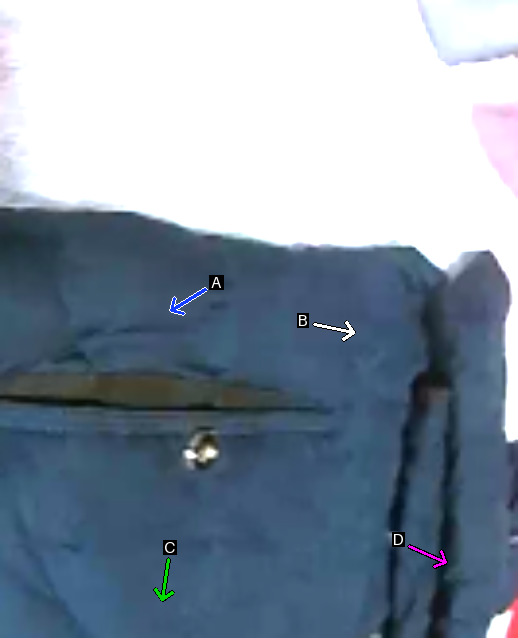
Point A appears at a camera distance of 19.0 cm.
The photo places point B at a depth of 28.7 cm.
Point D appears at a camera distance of 34.7 cm.
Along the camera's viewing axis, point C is 18.4 cm out.
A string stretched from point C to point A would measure 10.0 cm.
